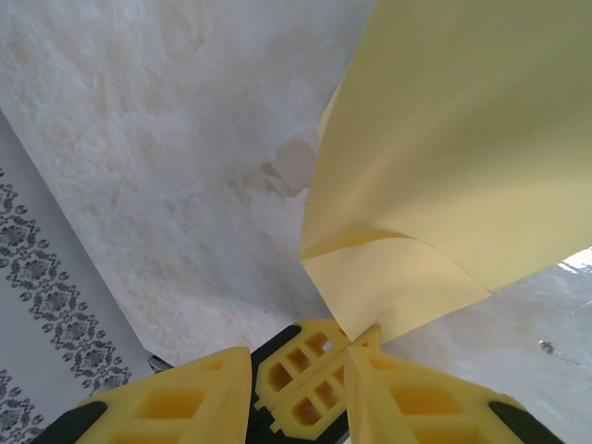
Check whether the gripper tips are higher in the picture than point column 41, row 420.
Yes.

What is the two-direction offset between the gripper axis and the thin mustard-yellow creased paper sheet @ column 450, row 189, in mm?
In gripper coordinates, pointing the fingers straight at the thin mustard-yellow creased paper sheet @ column 450, row 189 calls for a shift of 52 millimetres right and 30 millimetres up.

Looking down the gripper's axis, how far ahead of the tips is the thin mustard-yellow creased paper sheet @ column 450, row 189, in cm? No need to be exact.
Something like 5 centimetres.

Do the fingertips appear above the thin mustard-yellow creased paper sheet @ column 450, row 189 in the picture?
No.

